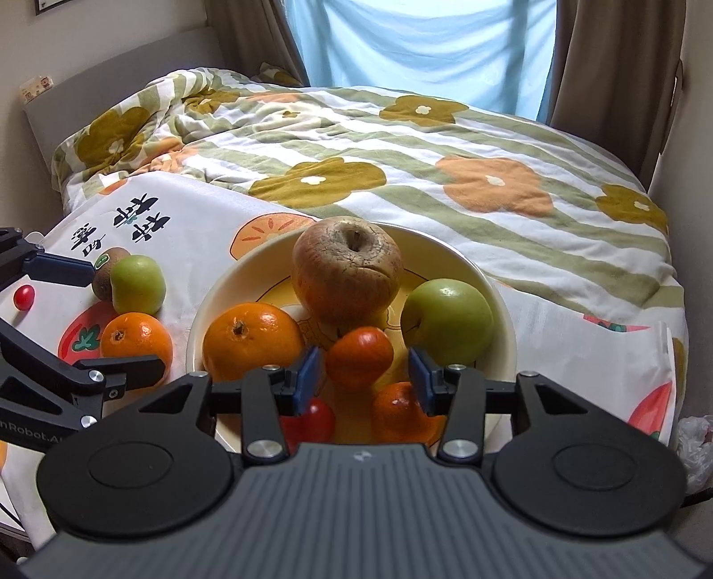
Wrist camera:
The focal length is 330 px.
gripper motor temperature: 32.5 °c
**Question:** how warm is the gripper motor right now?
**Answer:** 32.5 °c

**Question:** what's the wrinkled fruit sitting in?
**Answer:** a round bowl

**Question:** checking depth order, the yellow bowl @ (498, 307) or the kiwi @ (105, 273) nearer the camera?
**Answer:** The yellow bowl

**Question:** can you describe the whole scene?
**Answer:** a table with a fruit-print cloth holds a pale bowl of green, orange and red fruit, with a few more pieces lying to the left. black robot parts come in from the bottom and the left. behind the table there's a bed with a striped, flowery cover, and a bright blue window covering between brown curtains.

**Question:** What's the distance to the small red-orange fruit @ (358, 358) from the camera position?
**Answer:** 150 mm

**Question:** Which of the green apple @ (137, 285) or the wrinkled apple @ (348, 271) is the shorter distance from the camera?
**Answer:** The wrinkled apple

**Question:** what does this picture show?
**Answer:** a black gripper reaching toward a bowl of mixed round fruit on a table, with a bed behind it.

